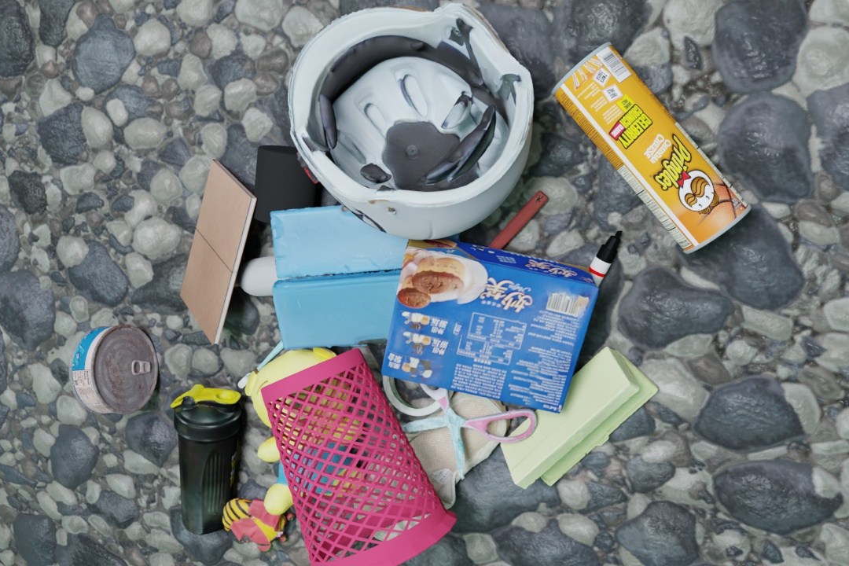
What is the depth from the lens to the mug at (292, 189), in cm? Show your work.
Edges: (268, 145), (268, 223)
Physical span across the line of sight ≈ 9.8 cm
Span in the image = 223 − 145 = 78 px
Focal length ≈ 720 px
Distance = focal length × physical span ÷ span in the image = 720 × 9.8 ÷ 78 = 90.5 cm
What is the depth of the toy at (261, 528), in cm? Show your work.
Edges: (223, 509), (287, 536)
Physical span across the line of sight ≈ 10.1 cm
Span in the image = √((287 − 223)² + (536 − 509)²) = 69 px
Distance = focal length × physical span ÷ span in the image = 720 × 10.1 ÷ 69 = 105.4 cm
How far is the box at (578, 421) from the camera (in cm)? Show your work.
Edges: (513, 481), (635, 366)
Physical span across the line of sight ≈ 19.5 cm
Span in the image = √((635 − 513)² + (481 − 366)²) = 168 px
Distance = focal length × physical span ÷ span in the image = 720 × 19.5 ÷ 168 = 83.6 cm
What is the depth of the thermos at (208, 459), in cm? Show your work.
Edges: (199, 384), (213, 532)
Physical span across the line of sight ≈ 21.6 cm
Span in the image = √((213 − 199)² + (532 − 384)²) = 149 px
Distance = focal length × physical span ÷ span in the image = 720 × 21.6 ÷ 149 = 104.4 cm
